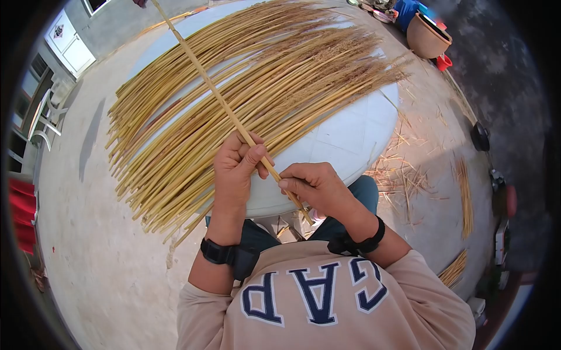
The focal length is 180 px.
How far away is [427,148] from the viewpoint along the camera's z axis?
1168 millimetres

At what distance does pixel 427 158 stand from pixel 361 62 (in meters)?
1.275

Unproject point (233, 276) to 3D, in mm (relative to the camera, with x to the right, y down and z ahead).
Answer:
(-81, 174, 257)

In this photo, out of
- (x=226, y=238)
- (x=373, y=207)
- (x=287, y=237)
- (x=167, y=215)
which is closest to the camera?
(x=226, y=238)

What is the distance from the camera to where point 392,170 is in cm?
107.8

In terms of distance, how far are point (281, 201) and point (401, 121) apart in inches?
55.52

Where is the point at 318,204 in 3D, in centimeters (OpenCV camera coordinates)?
(4.9, 4.3, 23.4)

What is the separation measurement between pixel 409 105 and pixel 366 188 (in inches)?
53.73

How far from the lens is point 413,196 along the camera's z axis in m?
1.042

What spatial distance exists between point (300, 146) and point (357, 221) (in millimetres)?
173

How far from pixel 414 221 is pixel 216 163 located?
1.372m

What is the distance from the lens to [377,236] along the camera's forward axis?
0.258 meters

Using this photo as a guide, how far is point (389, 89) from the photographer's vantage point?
38.9 centimetres

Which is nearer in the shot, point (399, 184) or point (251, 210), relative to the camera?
point (251, 210)

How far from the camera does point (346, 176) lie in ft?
1.058

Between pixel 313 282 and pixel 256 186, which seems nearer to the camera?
pixel 313 282

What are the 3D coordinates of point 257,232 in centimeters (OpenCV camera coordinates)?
(-7.3, 17.6, 50.7)

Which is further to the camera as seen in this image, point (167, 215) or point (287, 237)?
point (287, 237)

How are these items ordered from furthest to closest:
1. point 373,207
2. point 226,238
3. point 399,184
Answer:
1. point 399,184
2. point 373,207
3. point 226,238

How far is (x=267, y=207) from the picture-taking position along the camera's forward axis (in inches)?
11.91

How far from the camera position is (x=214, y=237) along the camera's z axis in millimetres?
250

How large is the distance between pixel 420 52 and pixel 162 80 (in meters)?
3.154

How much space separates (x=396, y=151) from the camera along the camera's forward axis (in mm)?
1139
